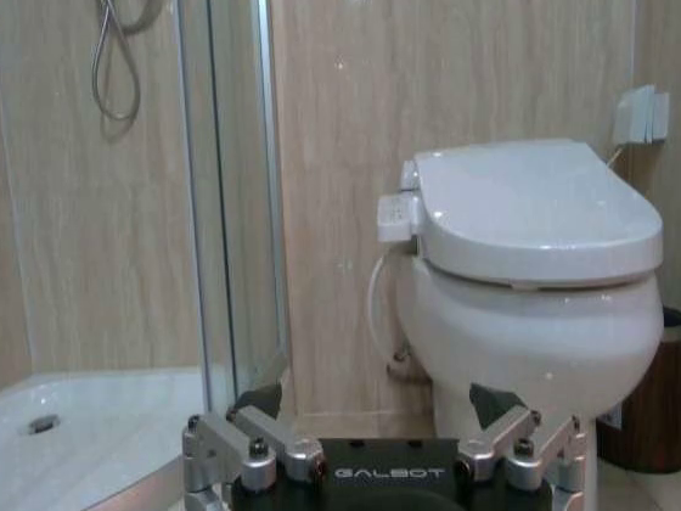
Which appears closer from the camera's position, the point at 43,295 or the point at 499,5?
the point at 499,5

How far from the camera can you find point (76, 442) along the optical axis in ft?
3.343

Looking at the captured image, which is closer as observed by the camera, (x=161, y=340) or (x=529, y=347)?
(x=529, y=347)

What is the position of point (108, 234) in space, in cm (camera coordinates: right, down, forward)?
(-71.3, -4.9, 124.4)

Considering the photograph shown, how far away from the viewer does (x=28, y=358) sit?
1.279m

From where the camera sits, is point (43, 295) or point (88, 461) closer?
point (88, 461)

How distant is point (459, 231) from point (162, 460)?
0.766m

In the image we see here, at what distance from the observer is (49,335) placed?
1279 millimetres

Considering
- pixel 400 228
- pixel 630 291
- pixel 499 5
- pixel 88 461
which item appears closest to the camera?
pixel 630 291

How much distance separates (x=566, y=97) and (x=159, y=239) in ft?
4.105

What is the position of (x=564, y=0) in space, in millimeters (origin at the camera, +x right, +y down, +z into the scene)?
(641, -545, 1098)

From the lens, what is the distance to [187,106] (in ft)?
2.473

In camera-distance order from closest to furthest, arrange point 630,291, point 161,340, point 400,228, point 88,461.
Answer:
point 630,291 < point 400,228 < point 88,461 < point 161,340

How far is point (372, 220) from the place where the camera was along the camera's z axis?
1.182 metres

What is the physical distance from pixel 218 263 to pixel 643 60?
1.185m

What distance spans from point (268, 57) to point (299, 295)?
533mm

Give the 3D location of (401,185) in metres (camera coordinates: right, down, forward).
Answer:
(0.159, -0.134, 1.000)

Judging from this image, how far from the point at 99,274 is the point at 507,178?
120.1cm

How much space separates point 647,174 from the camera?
1042mm

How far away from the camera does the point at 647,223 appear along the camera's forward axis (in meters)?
0.526

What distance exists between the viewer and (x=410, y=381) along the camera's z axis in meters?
1.206

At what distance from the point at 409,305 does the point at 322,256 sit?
1.587ft

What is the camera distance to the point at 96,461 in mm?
929
